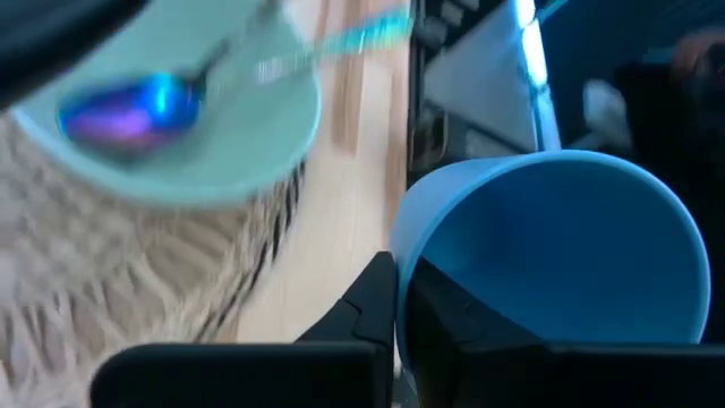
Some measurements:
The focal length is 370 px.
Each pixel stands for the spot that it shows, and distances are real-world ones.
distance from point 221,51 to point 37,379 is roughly 8.2 inches
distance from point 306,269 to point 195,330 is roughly 3.2 inches
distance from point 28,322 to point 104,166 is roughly 3.3 inches
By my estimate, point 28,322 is 7.1 inches from the camera.
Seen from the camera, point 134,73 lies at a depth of 9.0 inches.
